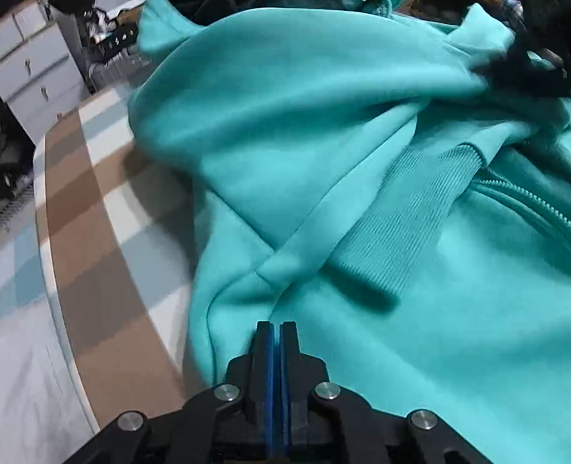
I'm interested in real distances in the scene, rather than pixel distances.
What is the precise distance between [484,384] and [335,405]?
0.08m

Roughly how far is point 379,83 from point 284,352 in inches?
5.19

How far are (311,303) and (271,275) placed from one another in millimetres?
21

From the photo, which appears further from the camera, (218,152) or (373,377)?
(218,152)

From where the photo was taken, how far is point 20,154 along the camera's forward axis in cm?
96.7

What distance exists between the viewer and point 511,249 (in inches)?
5.05

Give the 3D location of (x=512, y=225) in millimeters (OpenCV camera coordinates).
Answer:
(120, -6, 131)

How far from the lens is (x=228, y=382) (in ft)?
0.25

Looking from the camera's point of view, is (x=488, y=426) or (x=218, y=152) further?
(x=218, y=152)

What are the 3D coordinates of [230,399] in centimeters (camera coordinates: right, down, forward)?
(-1.4, 4.1, 6.8)

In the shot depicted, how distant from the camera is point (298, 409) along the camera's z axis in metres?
0.07

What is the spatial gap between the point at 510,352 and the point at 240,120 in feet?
0.54

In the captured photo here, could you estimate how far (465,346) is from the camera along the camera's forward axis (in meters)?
0.11

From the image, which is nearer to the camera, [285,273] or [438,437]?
[438,437]

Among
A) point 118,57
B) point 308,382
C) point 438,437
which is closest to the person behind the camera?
point 438,437

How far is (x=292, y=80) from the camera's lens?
0.468 ft

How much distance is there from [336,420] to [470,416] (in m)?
0.07

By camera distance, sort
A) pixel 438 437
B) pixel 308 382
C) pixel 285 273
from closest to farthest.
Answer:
1. pixel 438 437
2. pixel 308 382
3. pixel 285 273

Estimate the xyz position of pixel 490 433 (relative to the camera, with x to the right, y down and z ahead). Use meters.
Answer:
(0.086, 0.080, 0.085)

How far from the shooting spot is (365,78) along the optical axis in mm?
140

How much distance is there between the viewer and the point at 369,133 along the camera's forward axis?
5.25 inches

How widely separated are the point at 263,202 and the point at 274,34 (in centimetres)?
8.9

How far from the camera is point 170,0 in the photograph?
0.33 meters
